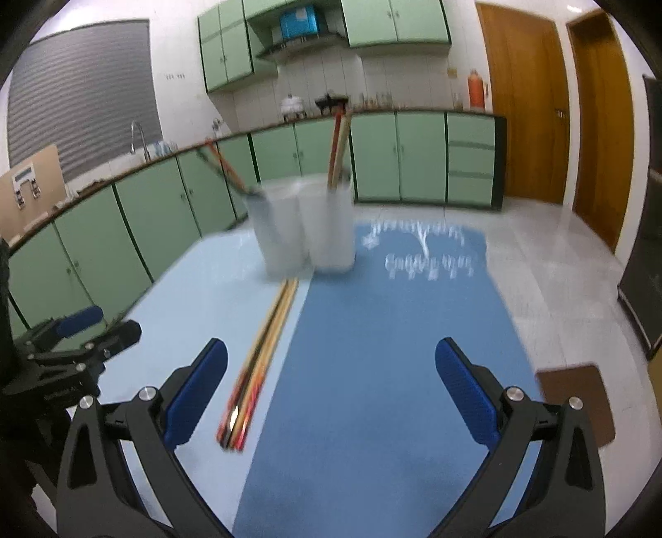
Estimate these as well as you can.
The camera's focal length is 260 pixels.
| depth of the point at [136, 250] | 118 cm |
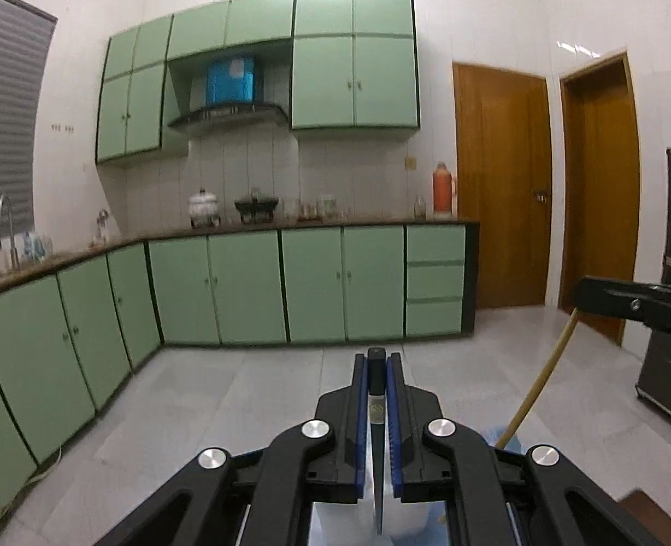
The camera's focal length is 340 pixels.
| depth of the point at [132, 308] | 177 cm |
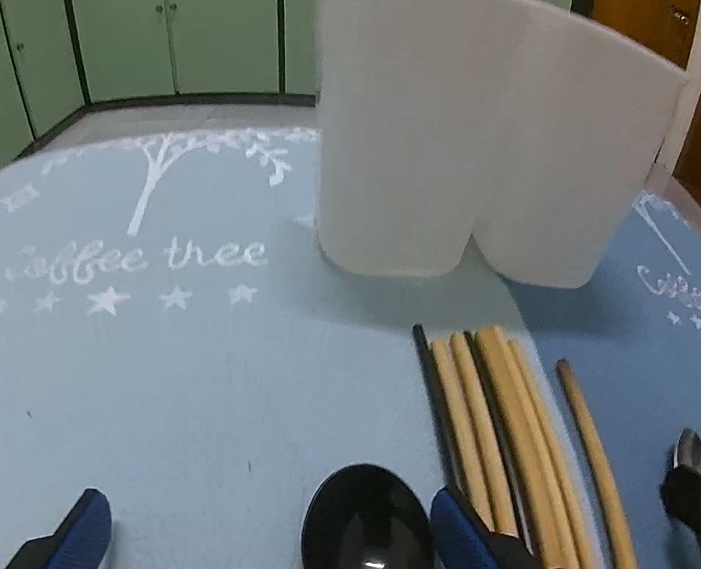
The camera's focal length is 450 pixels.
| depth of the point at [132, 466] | 11 cm |
